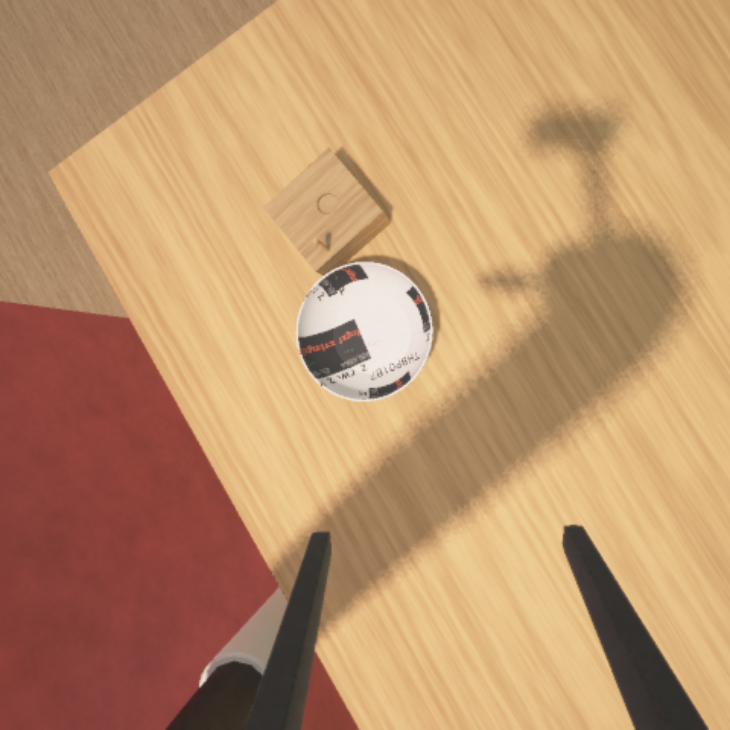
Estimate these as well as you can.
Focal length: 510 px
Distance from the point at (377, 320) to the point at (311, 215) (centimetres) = 12
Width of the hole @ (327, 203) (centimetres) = 2
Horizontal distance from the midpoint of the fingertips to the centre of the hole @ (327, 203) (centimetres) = 25
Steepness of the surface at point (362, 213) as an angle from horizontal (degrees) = 0
